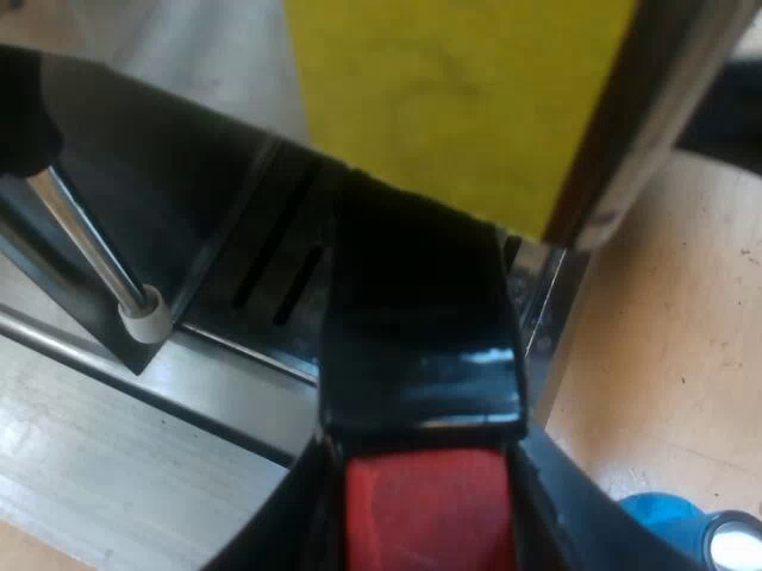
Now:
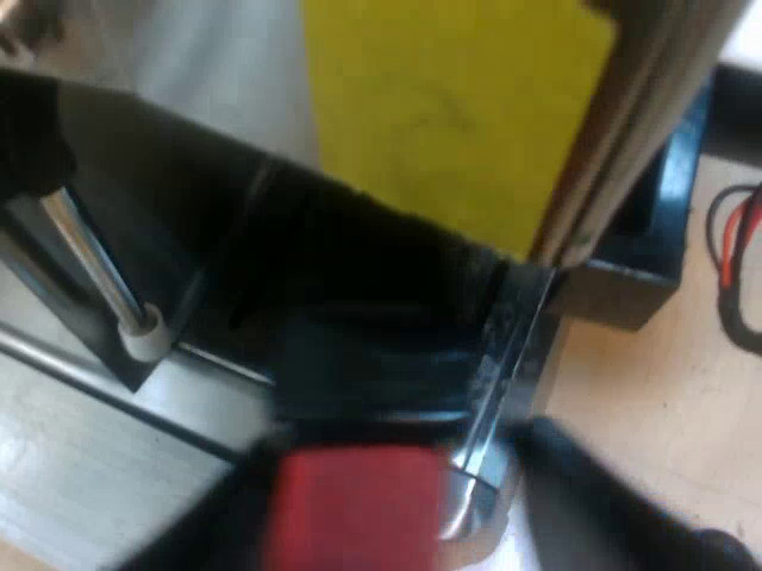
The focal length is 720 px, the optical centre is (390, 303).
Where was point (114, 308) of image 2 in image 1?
[112, 289]
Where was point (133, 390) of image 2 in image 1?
[137, 373]
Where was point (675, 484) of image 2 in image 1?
[693, 462]
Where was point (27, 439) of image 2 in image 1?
[31, 422]
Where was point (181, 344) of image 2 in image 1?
[184, 325]
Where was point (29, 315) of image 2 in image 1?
[29, 296]
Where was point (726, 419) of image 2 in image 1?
[746, 395]
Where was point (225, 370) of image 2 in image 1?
[230, 351]
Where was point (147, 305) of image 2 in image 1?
[145, 286]
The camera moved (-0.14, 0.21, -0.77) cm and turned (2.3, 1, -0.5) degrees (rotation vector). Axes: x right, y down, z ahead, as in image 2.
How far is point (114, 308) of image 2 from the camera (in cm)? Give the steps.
Same point in image 1: (112, 289)
Lens distortion: small
Without the rotation = (112, 289) rotated by (-2.3, -1, 0.5) degrees = (97, 315)
Disparity in x = 97 - 114 = -17 px
Pixels from centre = 97 - 390 = -293 px
Depth = (focal length · move right - pixels from centre · move ahead) / disparity = (720 · (-0.14) - (-293) · (-0.77)) / (-17) = (-100.8 - 225.61) / (-17) = -326.41 / (-17) = 19.2 cm
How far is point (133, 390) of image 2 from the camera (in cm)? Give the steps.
Same point in image 1: (137, 373)
Lens distortion: small
Without the rotation = (137, 373) rotated by (-2.3, -1, 0.5) degrees = (121, 401)
Disparity in x = 121 - 133 = -12 px
Pixels from centre = 121 - 390 = -269 px
Depth = (focal length · move right - pixels from centre · move ahead) / disparity = (720 · (-0.14) - (-269) · (-0.77)) / (-12) = (-100.8 - 207.13) / (-12) = -307.93 / (-12) = 25.7 cm
